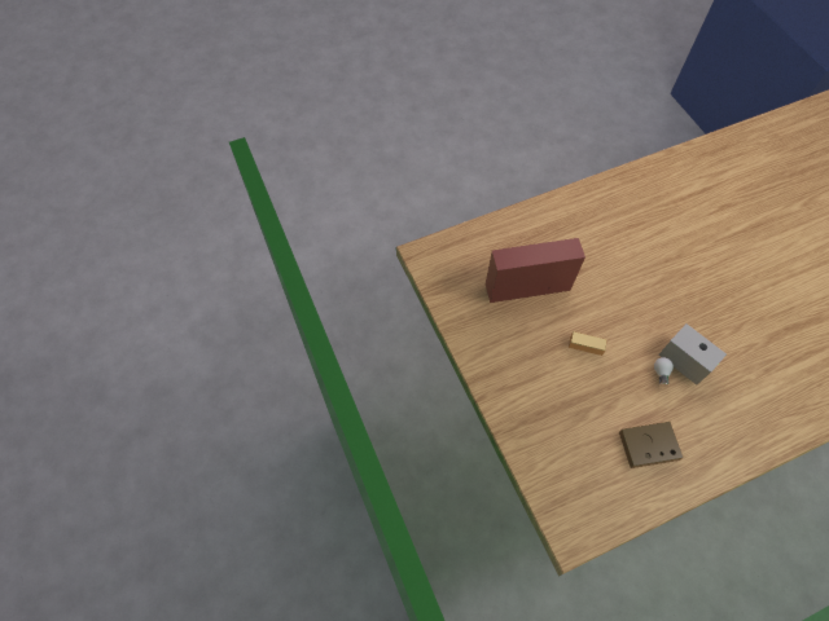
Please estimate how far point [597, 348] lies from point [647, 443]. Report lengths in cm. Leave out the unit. 15
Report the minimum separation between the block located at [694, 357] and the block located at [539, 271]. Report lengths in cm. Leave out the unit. 17
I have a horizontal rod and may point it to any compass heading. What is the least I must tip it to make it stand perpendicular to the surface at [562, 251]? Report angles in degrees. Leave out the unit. 90
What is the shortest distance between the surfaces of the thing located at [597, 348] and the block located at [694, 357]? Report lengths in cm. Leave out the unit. 8
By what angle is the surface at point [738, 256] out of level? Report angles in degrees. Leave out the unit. 0
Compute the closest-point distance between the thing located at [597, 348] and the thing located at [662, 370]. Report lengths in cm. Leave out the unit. 8
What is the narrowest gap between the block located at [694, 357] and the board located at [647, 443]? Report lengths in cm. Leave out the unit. 8
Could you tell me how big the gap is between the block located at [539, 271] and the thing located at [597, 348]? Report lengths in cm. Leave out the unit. 8
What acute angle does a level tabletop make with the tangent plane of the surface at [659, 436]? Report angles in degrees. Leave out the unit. 0
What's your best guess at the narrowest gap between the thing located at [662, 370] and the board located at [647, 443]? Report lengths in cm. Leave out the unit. 6
